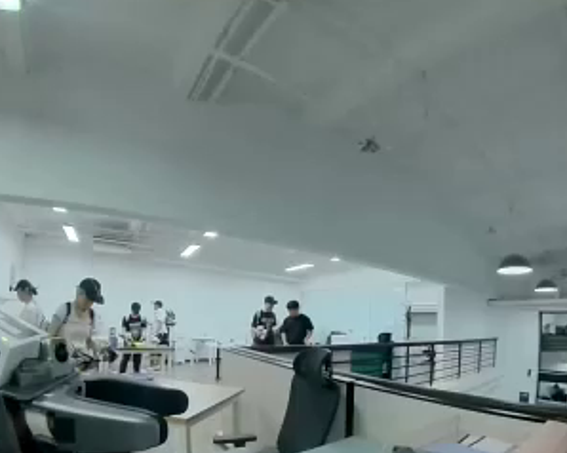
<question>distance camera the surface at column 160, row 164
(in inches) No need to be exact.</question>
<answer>About 108 in</answer>
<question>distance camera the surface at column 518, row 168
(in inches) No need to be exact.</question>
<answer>About 124 in</answer>
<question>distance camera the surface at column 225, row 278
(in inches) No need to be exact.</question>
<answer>About 259 in</answer>
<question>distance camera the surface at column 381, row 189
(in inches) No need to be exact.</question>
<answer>About 153 in</answer>
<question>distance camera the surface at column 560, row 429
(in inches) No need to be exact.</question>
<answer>About 12 in</answer>
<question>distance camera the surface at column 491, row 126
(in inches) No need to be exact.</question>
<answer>About 110 in</answer>
